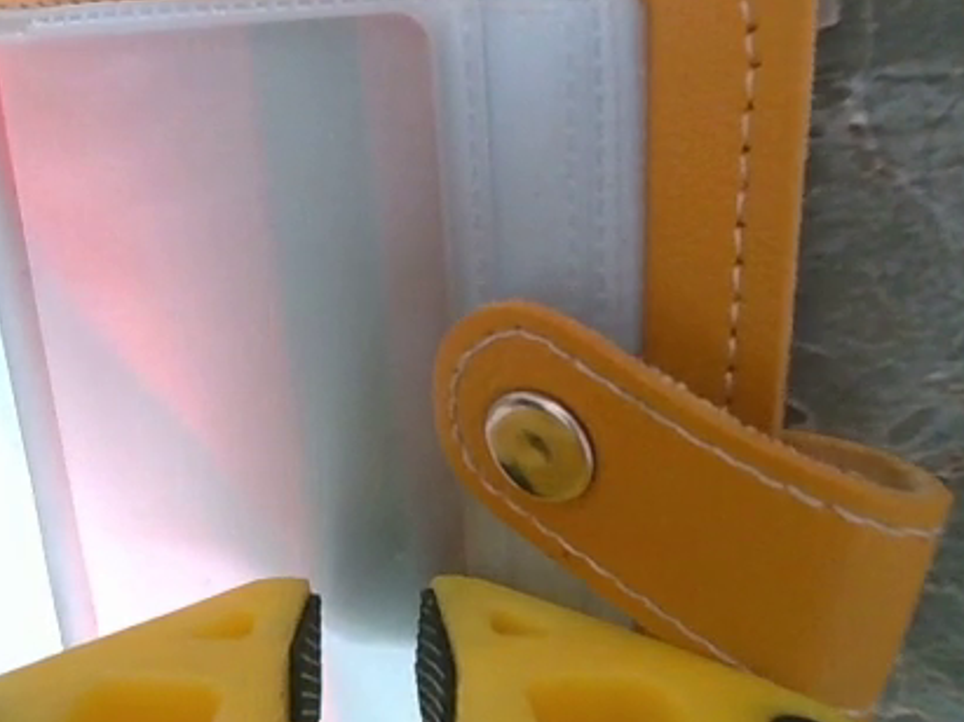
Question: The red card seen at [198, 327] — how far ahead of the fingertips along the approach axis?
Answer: Approx. 14 millimetres.

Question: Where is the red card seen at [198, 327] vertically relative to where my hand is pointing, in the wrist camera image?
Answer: Moving 26 millimetres up aligns it.

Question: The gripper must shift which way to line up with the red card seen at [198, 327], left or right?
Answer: Easy: left.

